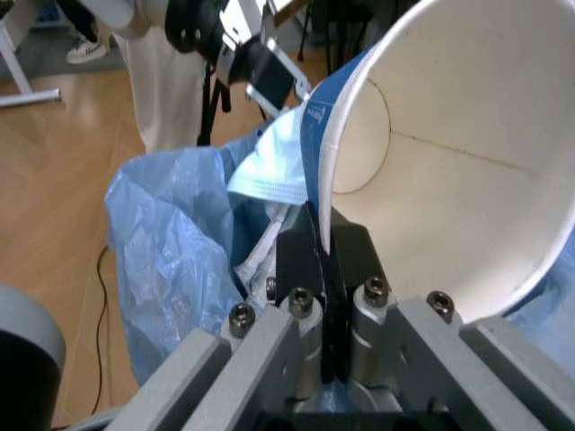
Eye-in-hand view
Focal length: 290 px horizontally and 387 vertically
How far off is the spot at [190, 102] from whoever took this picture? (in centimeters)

Around 92.9cm.

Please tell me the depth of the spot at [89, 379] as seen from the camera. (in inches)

It's about 39.7in away.

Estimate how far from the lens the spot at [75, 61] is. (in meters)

About 2.167m from the camera.

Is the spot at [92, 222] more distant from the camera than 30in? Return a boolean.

True

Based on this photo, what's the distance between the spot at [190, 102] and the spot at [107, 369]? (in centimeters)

Estimated: 76.3cm.

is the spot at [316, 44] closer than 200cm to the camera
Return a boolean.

False

